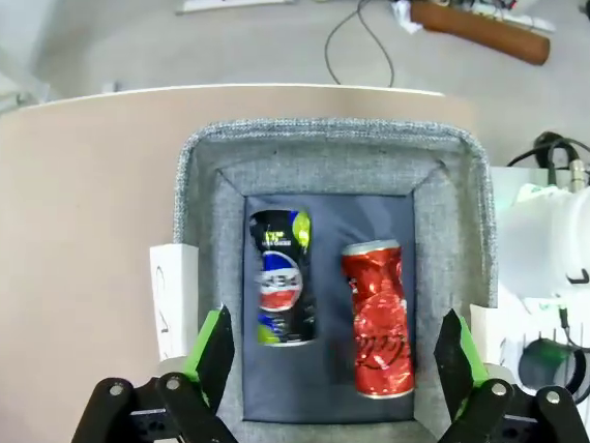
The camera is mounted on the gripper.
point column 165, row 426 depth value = 9 centimeters.
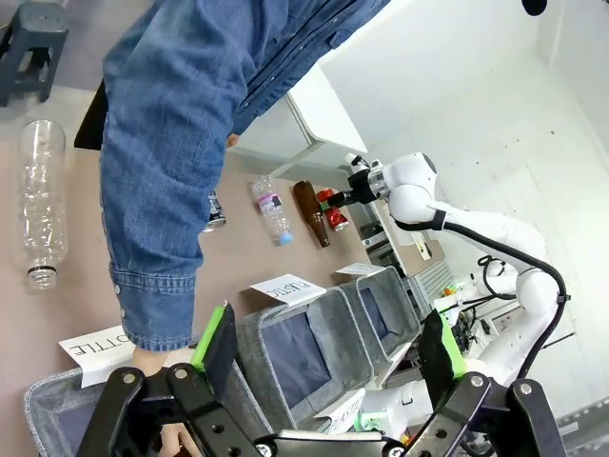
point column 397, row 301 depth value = 102 centimeters.
